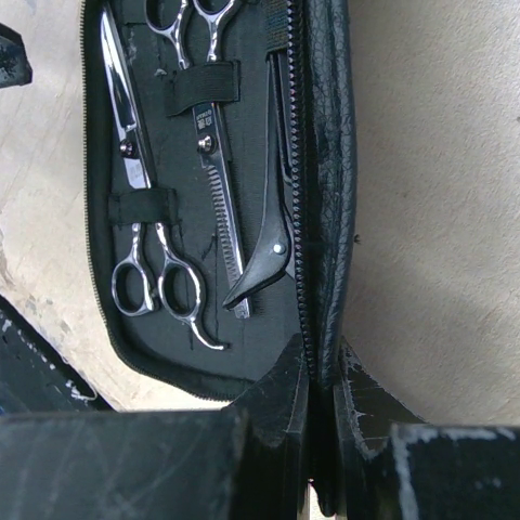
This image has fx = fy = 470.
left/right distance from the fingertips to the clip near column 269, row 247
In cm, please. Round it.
2cm left

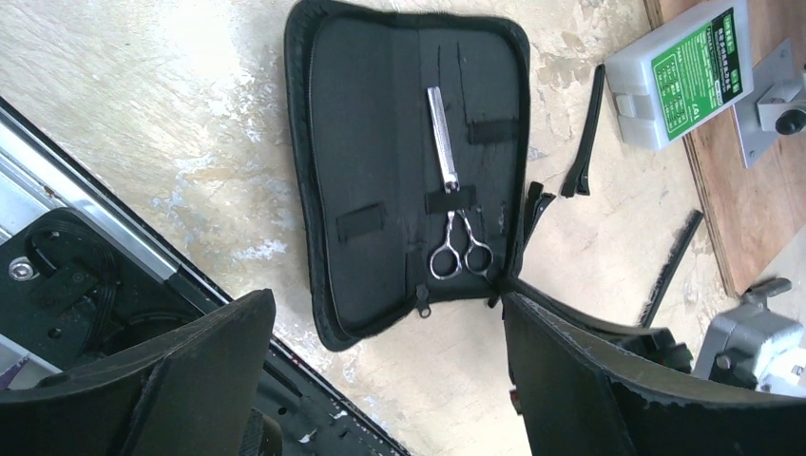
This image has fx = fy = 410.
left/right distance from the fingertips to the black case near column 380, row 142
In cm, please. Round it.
1cm left

